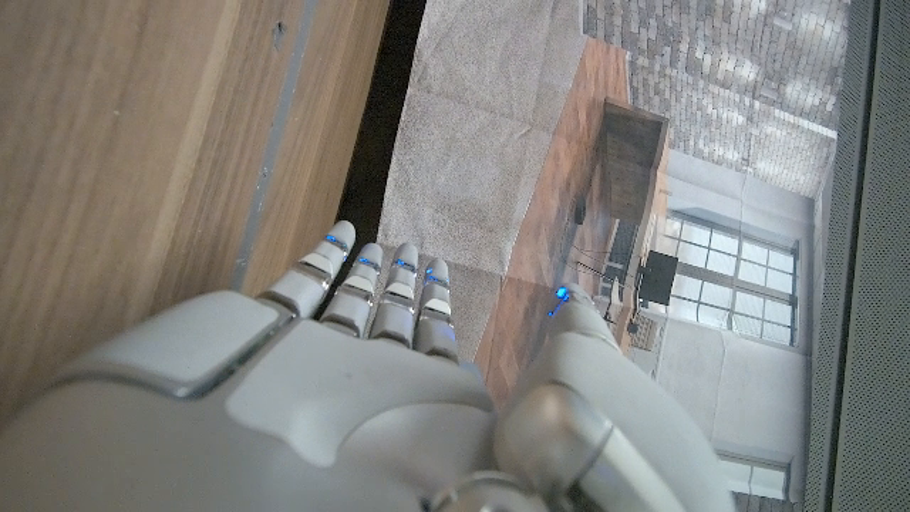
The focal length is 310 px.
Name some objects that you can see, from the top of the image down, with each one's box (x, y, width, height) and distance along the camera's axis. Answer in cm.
- wooden desk: [0, 0, 388, 422]; 12.7 cm
- black monitor: [638, 250, 40, 56]; 51.3 cm

